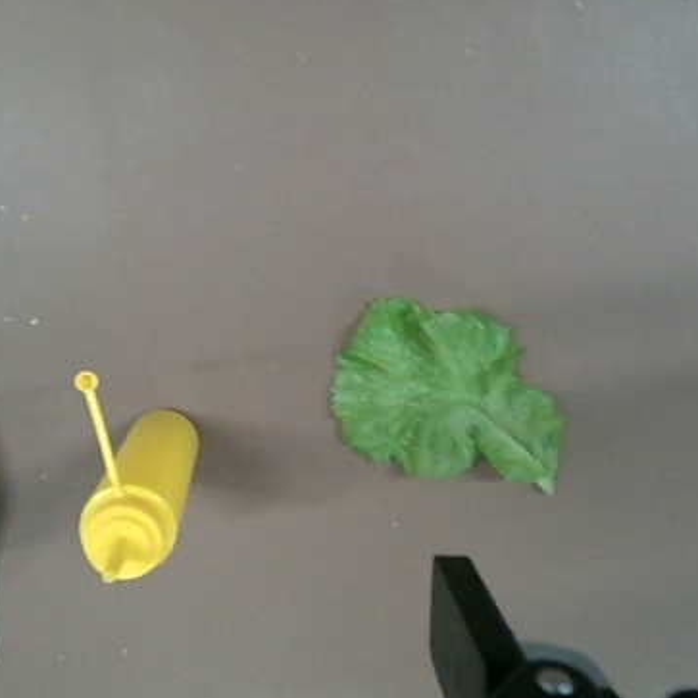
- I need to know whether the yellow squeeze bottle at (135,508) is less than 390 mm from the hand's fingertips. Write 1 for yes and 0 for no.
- 1
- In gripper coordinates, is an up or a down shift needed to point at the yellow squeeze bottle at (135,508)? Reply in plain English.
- For pointing at the yellow squeeze bottle at (135,508), the required vertical shift in the gripper's frame is down.
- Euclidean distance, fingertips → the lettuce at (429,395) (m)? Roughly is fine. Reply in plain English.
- Right now, the lettuce at (429,395) is 0.34 m from the gripper tips.
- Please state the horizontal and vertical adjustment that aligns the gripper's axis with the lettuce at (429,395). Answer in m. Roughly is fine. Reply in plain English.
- The sideways and vertical offset from the gripper's axis to the lettuce at (429,395) is 0.12 m right and 0.04 m down.
